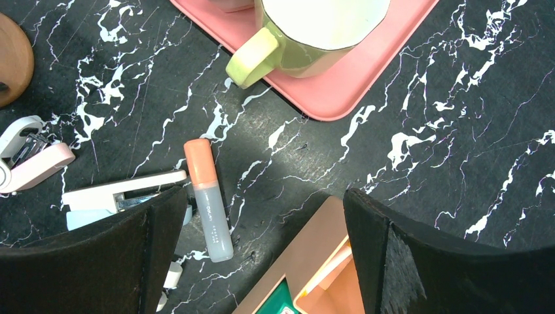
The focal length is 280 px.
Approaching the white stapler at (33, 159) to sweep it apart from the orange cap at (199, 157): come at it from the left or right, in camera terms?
right
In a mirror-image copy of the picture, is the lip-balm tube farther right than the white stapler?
no
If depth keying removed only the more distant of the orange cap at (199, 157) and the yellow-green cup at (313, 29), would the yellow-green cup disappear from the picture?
no
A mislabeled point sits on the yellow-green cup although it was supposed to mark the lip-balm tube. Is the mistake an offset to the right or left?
right
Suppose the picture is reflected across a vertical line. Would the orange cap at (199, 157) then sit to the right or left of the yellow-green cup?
right
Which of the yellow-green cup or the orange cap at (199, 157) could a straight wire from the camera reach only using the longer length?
the orange cap
